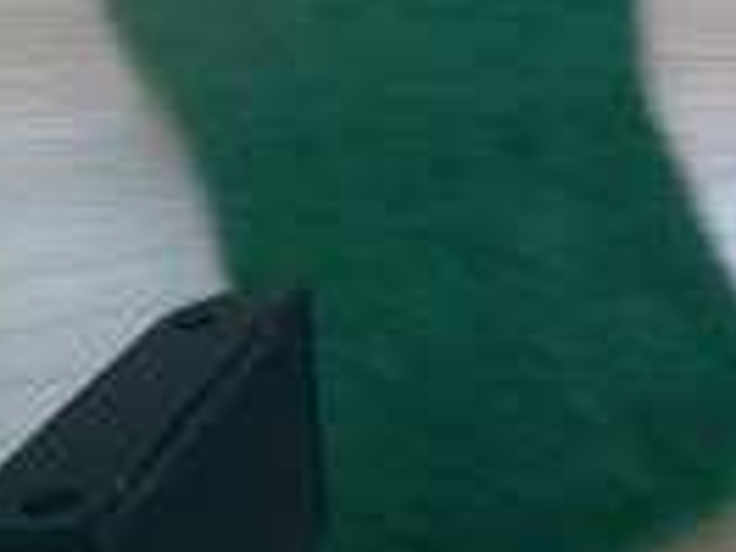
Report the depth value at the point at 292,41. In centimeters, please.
Depth: 16 cm.
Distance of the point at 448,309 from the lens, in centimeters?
About 15 cm from the camera.
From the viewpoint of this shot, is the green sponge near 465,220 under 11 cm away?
no
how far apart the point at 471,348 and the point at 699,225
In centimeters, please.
About 3 cm, straight-line.
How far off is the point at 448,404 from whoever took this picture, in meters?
Approximately 0.14 m.
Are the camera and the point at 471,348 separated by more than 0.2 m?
no
